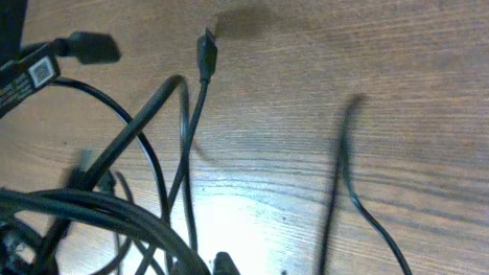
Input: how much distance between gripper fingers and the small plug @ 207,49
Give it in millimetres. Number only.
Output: 171
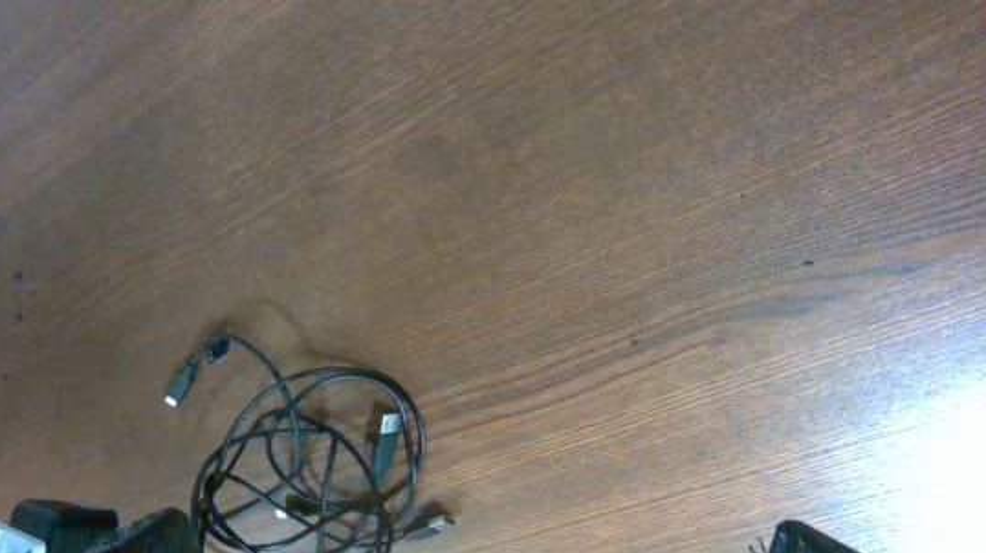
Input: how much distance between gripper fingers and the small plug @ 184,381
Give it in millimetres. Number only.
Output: 368
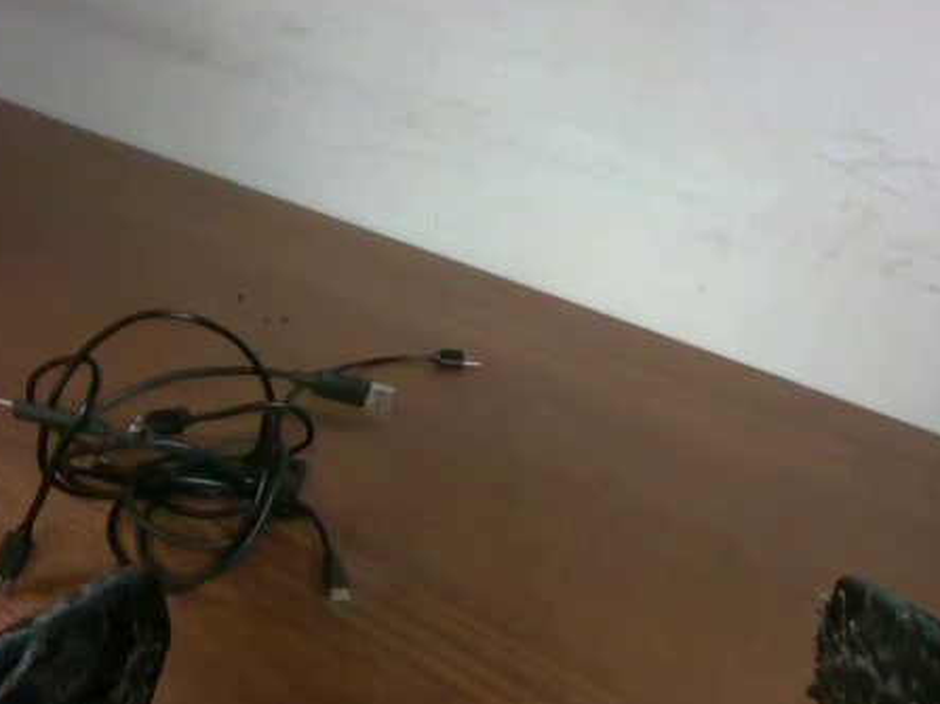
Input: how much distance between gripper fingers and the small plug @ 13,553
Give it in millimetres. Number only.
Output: 282
